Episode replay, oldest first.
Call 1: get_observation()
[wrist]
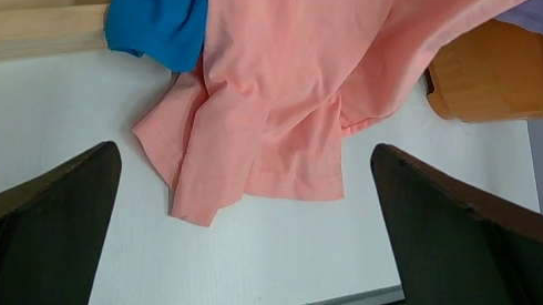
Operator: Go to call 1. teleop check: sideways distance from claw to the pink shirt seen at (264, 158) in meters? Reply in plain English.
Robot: The left/right displacement of the pink shirt seen at (264, 158) relative to the tool tip is 0.010m to the right.
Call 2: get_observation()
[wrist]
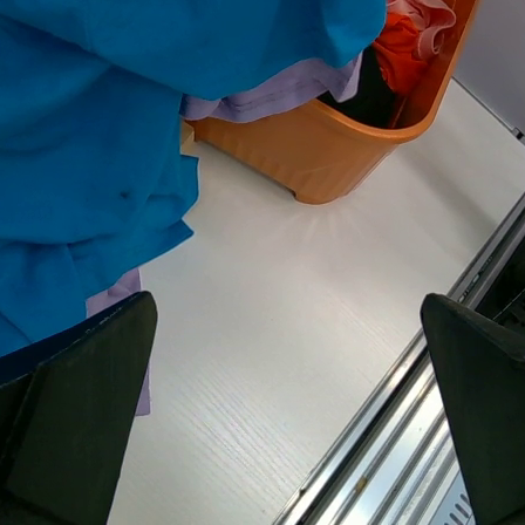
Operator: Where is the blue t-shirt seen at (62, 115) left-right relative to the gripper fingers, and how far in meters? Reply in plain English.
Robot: Measured left/right from the fingertips, the blue t-shirt seen at (62, 115) sits 0.157m to the left.
